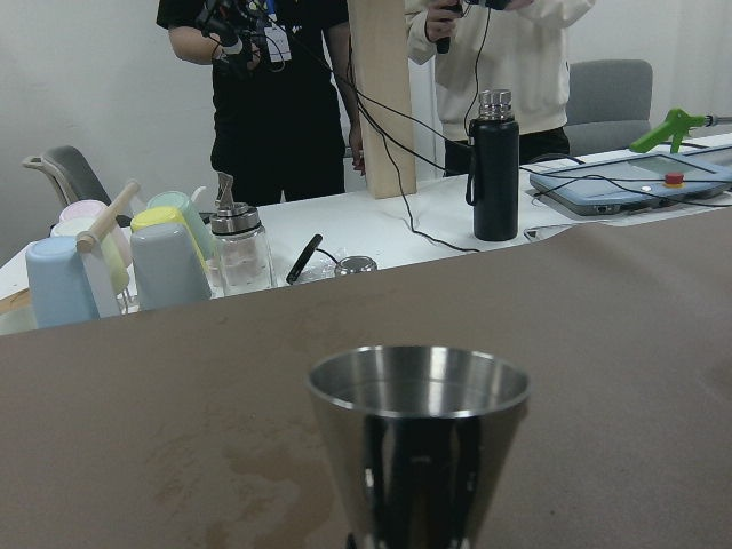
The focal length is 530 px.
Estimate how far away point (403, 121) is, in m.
1.086
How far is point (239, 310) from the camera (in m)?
0.489
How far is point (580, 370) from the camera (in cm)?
35.7
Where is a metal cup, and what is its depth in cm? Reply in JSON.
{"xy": [418, 422], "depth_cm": 17.1}
